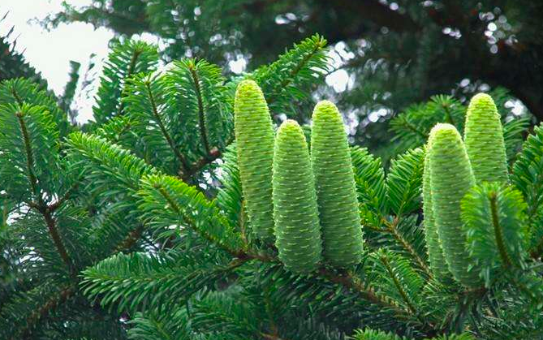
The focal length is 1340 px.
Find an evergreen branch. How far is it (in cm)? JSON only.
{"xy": [40, 200], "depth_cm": 128.7}
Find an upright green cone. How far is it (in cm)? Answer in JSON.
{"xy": [335, 188], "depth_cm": 110.7}
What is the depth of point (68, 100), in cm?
167.8
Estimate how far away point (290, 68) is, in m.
1.344
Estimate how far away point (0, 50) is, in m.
1.557
